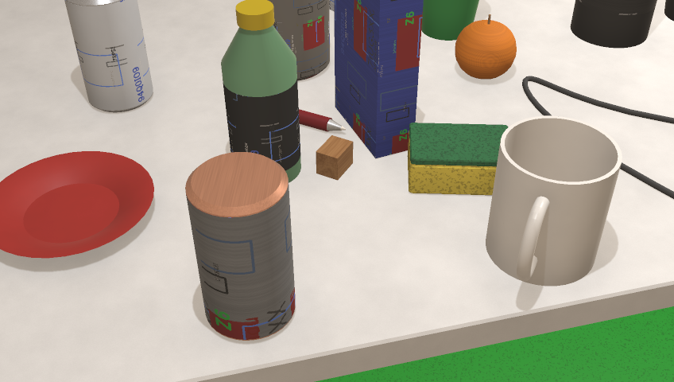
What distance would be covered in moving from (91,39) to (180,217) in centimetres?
20.7

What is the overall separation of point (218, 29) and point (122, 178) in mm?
309

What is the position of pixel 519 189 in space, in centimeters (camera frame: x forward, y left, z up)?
(55.1, -12.9, 0.1)

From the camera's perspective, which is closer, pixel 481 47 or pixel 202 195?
pixel 202 195

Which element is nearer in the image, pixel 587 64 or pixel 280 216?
pixel 280 216

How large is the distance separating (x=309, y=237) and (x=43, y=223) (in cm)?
22.2

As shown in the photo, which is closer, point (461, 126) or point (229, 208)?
point (229, 208)

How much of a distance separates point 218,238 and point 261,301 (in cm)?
6.2

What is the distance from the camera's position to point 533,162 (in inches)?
24.42

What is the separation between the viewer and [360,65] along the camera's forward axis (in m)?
0.697

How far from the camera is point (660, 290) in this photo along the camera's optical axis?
593 mm

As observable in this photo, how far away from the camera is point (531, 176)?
53.8 centimetres

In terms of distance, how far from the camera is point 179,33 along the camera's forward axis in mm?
921

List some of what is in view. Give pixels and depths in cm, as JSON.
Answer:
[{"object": "bottle", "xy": [261, 89], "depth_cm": 62.4}, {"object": "sponge", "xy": [453, 157], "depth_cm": 65.6}]

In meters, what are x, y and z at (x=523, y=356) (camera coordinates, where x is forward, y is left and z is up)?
(1.434, -0.344, -0.304)

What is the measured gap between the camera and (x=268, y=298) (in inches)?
20.68

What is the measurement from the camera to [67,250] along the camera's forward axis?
1.984ft

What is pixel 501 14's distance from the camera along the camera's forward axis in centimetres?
95.4
